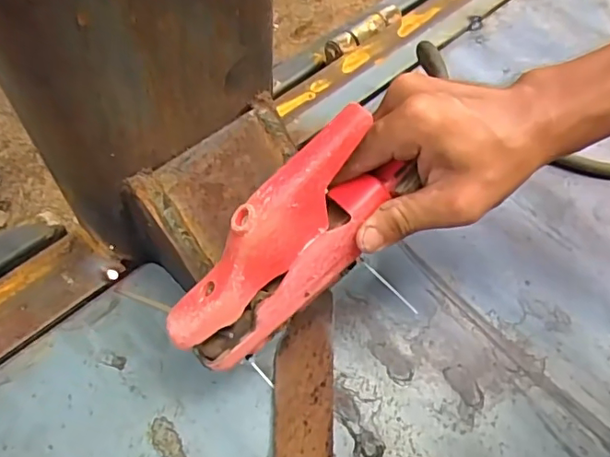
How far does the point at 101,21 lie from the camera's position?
0.784 feet

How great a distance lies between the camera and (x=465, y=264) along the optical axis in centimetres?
41.1

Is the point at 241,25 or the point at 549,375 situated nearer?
the point at 241,25

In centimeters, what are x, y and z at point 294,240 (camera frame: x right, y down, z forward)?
(-0.6, 0.7, 29.2)

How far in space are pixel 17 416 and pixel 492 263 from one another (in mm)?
337

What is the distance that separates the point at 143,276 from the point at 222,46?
0.175 meters

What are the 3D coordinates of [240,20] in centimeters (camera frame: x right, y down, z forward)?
(-3.5, -11.2, 30.0)

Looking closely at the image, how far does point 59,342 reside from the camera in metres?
0.365

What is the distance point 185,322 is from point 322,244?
8.3 cm

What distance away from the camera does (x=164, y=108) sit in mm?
304

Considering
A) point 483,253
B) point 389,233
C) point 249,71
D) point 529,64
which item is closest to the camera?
point 389,233

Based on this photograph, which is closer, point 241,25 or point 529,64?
point 241,25

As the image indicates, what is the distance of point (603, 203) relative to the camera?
0.444m

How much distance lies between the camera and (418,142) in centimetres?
27.9

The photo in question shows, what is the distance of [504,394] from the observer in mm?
363

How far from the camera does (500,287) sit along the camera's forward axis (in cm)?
40.4

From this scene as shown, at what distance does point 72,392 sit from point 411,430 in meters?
0.215

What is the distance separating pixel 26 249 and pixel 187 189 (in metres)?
0.207

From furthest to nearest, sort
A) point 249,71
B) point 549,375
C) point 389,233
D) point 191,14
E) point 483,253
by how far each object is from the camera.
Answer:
1. point 483,253
2. point 549,375
3. point 249,71
4. point 389,233
5. point 191,14

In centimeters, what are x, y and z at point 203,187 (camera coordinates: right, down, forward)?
(-6.4, -2.6, 34.7)

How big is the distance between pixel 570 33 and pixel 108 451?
0.545m

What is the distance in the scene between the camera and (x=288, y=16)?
274.4 cm

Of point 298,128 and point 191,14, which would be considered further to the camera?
point 298,128
